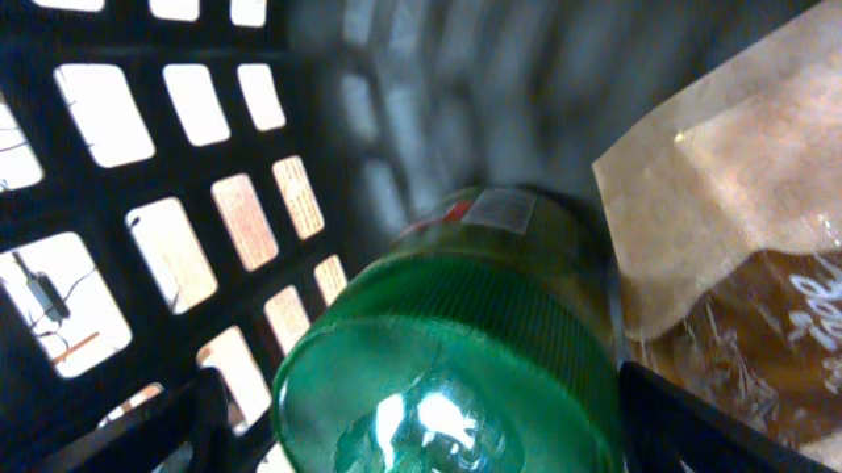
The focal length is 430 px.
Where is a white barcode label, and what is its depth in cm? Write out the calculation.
Location: (501, 209)
Opposite edges: (473, 203), (530, 214)
Apparent span = √((530 - 473)² + (214 - 203)²) = 58 px
Real span ≈ 1.5 cm
Distance from the camera = focal length × real span / apparent span = 430 × 1.5 / 58 = 11.1 cm
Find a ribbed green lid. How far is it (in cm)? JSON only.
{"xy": [449, 376], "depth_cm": 6.8}
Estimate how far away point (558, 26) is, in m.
0.117
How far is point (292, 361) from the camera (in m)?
0.078
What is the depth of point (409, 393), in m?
0.072
